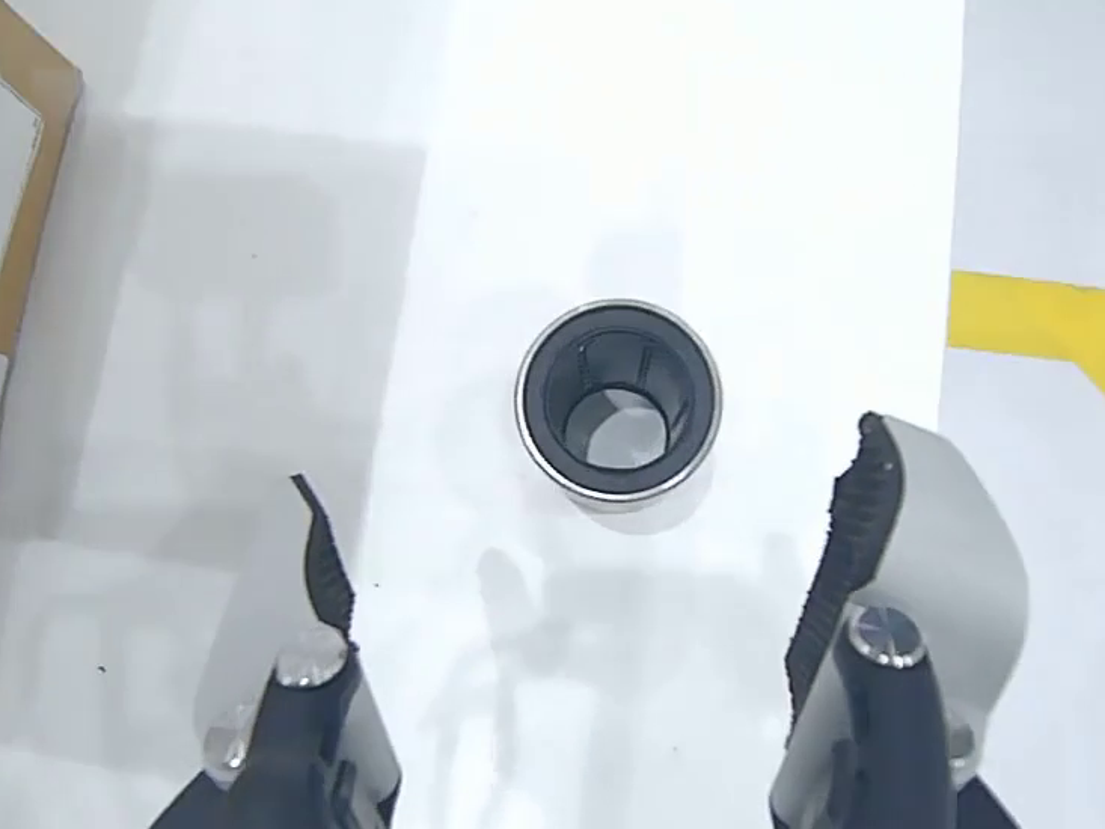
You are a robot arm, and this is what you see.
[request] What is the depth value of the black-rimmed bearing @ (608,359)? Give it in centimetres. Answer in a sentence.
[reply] From the lens, the black-rimmed bearing @ (608,359) is about 20.1 centimetres away.
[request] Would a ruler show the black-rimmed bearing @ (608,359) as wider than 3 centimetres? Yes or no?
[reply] Yes.
